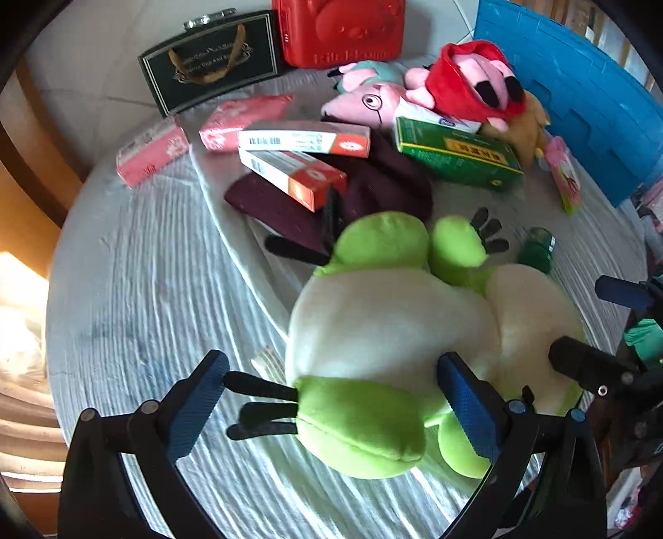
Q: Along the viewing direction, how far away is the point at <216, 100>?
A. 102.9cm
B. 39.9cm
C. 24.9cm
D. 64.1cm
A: B
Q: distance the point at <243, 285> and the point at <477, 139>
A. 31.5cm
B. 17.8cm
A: A
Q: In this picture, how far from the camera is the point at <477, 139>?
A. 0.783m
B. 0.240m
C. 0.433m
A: B
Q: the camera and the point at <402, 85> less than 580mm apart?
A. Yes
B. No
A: A
